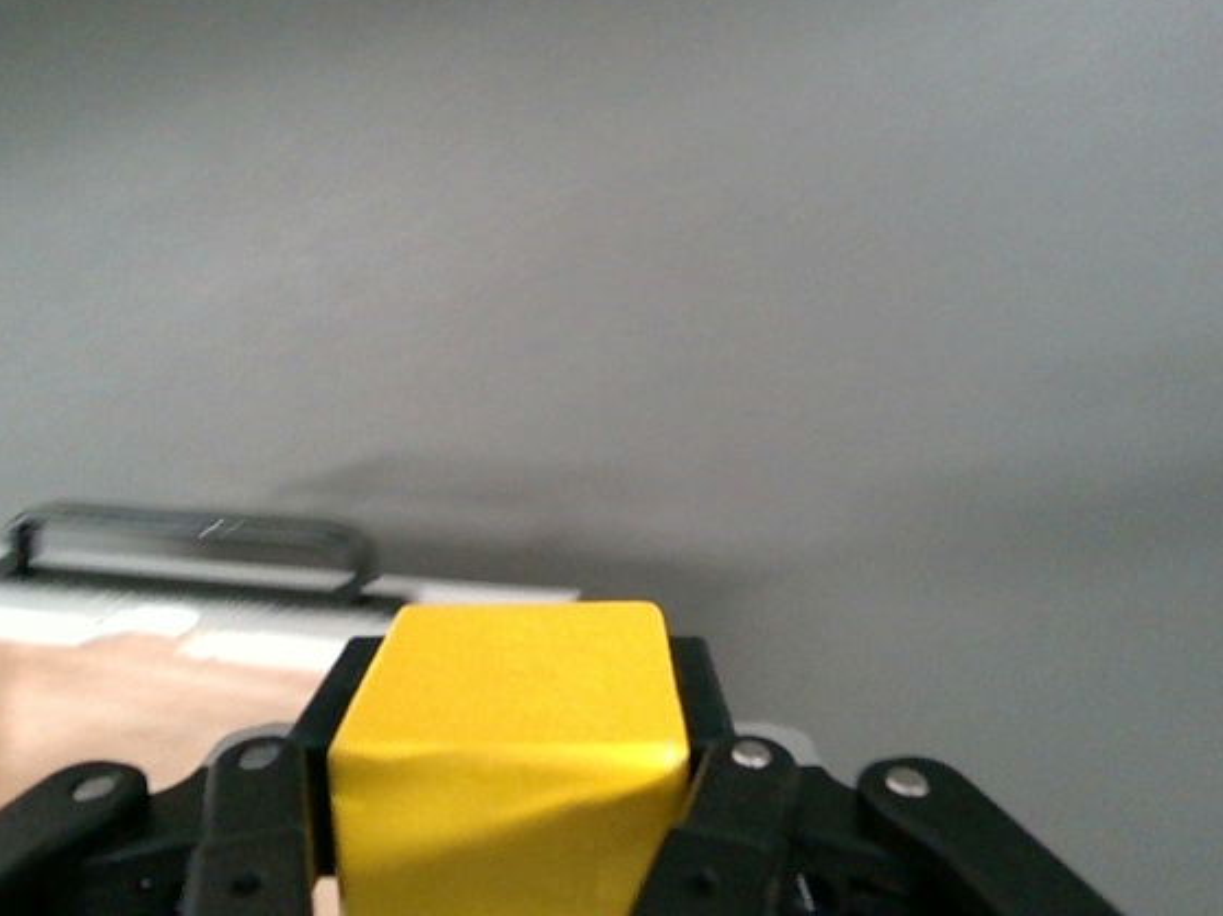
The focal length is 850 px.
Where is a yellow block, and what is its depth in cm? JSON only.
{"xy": [507, 752], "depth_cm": 11.1}
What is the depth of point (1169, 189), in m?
0.41
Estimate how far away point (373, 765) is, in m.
0.11
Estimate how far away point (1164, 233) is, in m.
0.42
